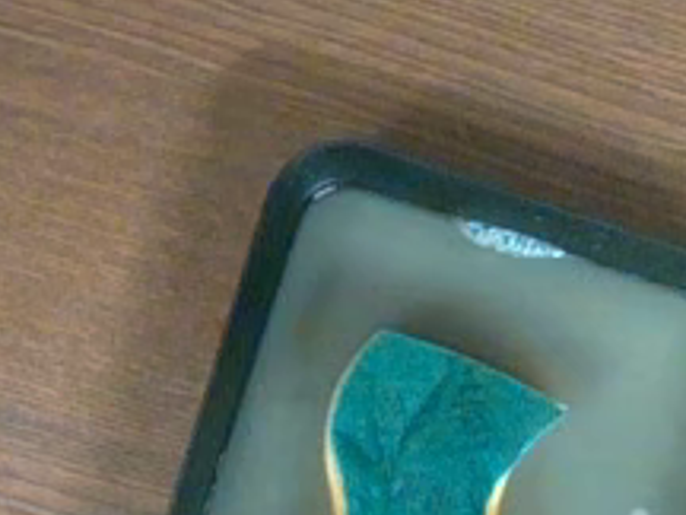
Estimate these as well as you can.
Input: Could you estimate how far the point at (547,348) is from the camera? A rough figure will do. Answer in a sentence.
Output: From where the picture was taken, the point at (547,348) is about 14 inches away.
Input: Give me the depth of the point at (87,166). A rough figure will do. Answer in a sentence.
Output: Along the camera's viewing axis, the point at (87,166) is 15 inches out.
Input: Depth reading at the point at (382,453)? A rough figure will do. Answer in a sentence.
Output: The depth of the point at (382,453) is 13 inches.
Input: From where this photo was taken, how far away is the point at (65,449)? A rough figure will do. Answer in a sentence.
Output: The z-distance from the camera to the point at (65,449) is 14 inches.
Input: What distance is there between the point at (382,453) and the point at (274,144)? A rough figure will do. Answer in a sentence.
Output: The actual distance between the point at (382,453) and the point at (274,144) is close to 5 inches.
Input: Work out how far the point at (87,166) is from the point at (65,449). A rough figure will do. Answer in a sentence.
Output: The actual distance between the point at (87,166) and the point at (65,449) is close to 4 inches.
